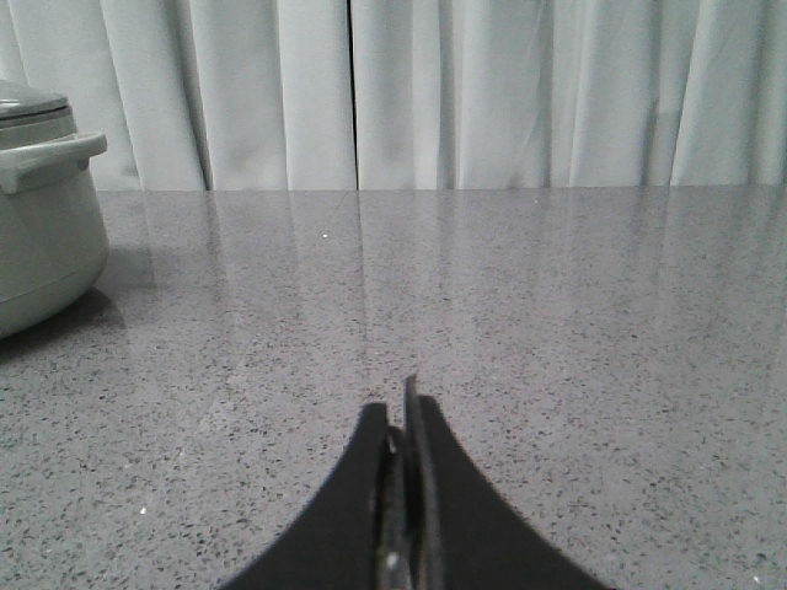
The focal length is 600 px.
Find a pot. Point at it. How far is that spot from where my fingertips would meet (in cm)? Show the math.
Where the fingertips would meet: at (405, 446), depth ≈ 11.7 cm
Pot: at (43, 220), depth ≈ 37.1 cm
Forward = object depth - fingertip depth = 37.1 - 11.7 = 25.4 cm
Right of the fingertips ≈ -21.3 cm
Down from the fingertips ≈ -6.8 cm
Distance = √(forward² + right² + down²) = √(25.4² + (-21.3)² + (-6.8)²) = 33.8 cm
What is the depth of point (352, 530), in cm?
7.2
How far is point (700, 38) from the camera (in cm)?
68.1
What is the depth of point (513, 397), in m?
0.314
